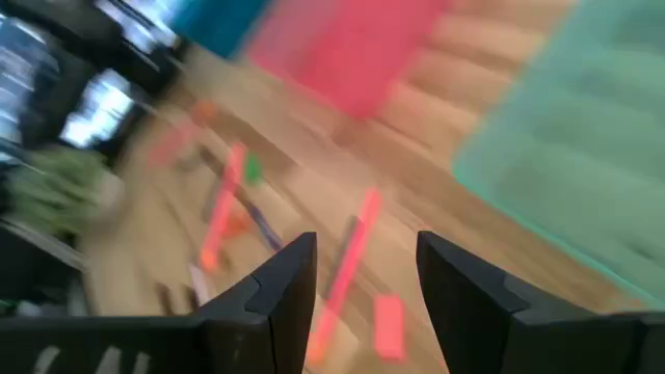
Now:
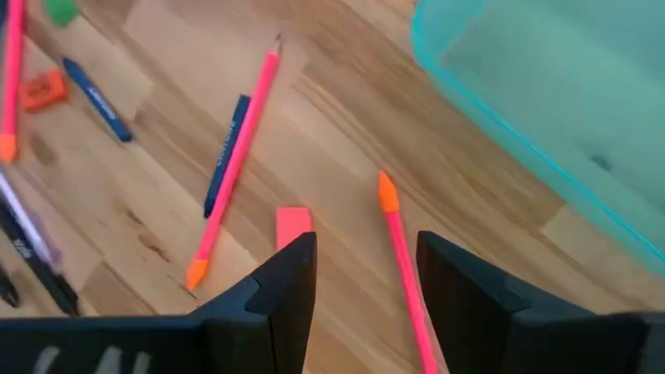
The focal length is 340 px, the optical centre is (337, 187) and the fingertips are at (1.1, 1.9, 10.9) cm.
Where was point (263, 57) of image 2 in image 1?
[368, 194]
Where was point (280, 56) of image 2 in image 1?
[380, 193]
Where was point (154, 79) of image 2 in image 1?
[300, 213]
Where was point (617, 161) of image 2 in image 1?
[656, 252]
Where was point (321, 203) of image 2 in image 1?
[408, 293]
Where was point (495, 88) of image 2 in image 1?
[532, 204]
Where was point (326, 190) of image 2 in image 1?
[412, 283]
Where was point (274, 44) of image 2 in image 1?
[375, 186]
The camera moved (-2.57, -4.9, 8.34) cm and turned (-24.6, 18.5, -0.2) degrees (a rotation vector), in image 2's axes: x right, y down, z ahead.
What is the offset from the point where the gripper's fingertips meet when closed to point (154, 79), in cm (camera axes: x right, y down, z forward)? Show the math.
Match in image 1: (300, 213)
Lens distortion: small
With the camera's turn undone = (300, 213) rotated by (24.6, -18.5, 0.2) degrees = (172, 55)
Shift in y = 55 - 79 = -24 px
Pixels from centre = 55 - 187 = -132 px
Depth = (focal length × move down - pixels from centre × move ahead) / shift = (340 × (-4.9) - (-132) × 8.34) / (-24) = (-1666 - (-1100.88)) / (-24) = -565.12 / (-24) = 23.5 cm
Right of the camera ≈ -12.8 cm
Down from the camera ≈ -7.6 cm
From the fingertips = (right, down, depth) - fingertips = (-12.8, -7.6, 23.5) - (1.1, 1.9, 10.9) = (-13.9, -9.5, 12.6) cm
Would the fingertips close on that exact spot? no
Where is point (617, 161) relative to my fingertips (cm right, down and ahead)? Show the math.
Match in image 1: (656, 252)
Lens distortion: small
With the camera's turn undone = (656, 252) rotated by (24.6, -18.5, 0.2) degrees = (495, 105)
Shift in x = 495 - 617 = -122 px
Pixels from centre = 495 - 337 = 158 px
Depth = (focal length × move right - pixels from centre × move ahead) / shift = (340 × (-2.57) - 158 × 8.34) / (-122) = (-873.8 - 1317.72) / (-122) = -2191.52 / (-122) = 18.0 cm
Right of the camera ≈ 15.0 cm
Down from the camera ≈ -1.4 cm
From the fingertips = (right, down, depth) - fingertips = (15.0, -1.4, 18.0) - (1.1, 1.9, 10.9) = (13.9, -3.3, 7.1) cm
Would the fingertips close on that exact spot? no
